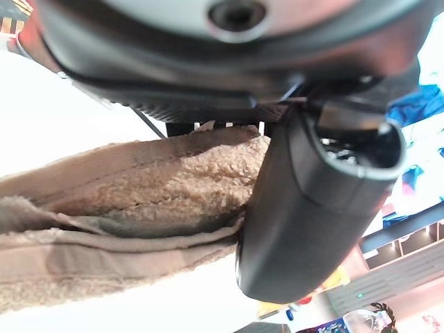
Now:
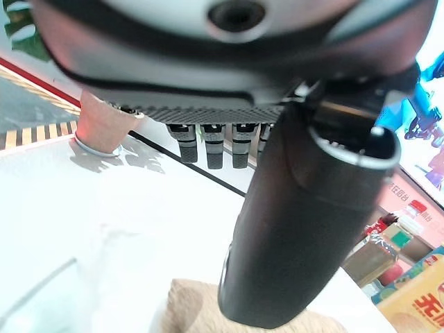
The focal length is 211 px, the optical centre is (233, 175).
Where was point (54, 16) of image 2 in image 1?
on the gripper
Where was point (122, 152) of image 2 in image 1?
hidden
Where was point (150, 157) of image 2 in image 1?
hidden
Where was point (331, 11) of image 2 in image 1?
on the gripper
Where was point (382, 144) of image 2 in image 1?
on the gripper
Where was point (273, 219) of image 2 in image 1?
on the gripper
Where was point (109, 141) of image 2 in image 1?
hidden
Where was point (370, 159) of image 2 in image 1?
on the gripper
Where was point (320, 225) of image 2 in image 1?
on the gripper
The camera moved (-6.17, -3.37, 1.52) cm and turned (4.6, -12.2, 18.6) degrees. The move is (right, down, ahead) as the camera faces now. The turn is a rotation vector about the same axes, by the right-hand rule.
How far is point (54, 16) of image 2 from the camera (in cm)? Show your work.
Same point in image 1: it moves with the camera, so can't triangulate
Estimated depth ≈ 4.0 cm
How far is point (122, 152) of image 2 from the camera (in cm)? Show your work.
Same point in image 1: hidden, so can't triangulate
Estimated depth ≈ 112.2 cm
